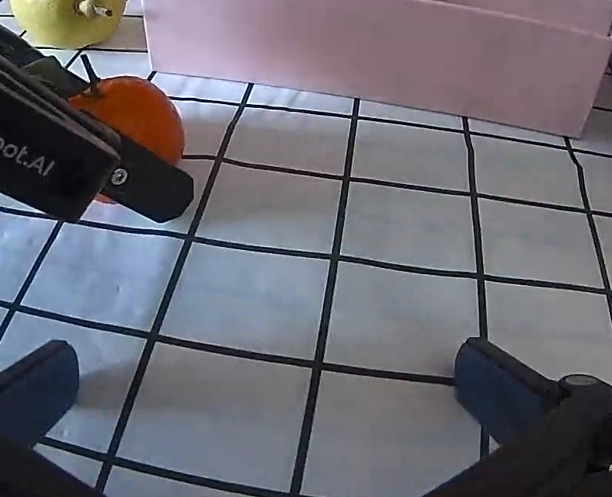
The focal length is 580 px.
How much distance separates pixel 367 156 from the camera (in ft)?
0.717

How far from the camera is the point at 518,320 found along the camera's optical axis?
0.558ft

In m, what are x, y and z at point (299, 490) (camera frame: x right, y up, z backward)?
(-0.001, -0.060, -0.134)

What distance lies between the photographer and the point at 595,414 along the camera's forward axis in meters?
0.079

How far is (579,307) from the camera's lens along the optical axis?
0.174 meters

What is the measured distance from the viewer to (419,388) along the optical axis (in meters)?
0.154

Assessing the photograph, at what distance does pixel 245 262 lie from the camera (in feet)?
0.594

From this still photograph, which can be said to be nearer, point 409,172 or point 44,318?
point 44,318

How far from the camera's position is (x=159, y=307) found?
168mm

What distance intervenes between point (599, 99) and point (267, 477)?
0.235 metres

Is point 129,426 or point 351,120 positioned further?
point 351,120

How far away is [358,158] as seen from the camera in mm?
217

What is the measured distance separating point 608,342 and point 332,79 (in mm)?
152

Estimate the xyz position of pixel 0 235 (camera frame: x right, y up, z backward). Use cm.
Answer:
(-10.7, 0.3, -18.4)

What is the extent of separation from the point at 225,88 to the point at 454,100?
100 millimetres

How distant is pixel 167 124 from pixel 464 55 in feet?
0.393

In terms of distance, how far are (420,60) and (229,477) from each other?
6.77 inches

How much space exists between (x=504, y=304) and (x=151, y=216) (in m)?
0.114

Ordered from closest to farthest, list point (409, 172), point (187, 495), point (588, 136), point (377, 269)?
1. point (187, 495)
2. point (377, 269)
3. point (409, 172)
4. point (588, 136)

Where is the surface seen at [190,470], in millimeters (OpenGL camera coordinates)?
(-28, -56, -136)

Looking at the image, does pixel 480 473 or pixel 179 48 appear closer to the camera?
pixel 480 473

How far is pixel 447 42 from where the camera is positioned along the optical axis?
0.215 metres

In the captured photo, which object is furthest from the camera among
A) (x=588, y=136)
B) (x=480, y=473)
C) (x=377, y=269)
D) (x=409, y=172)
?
(x=588, y=136)
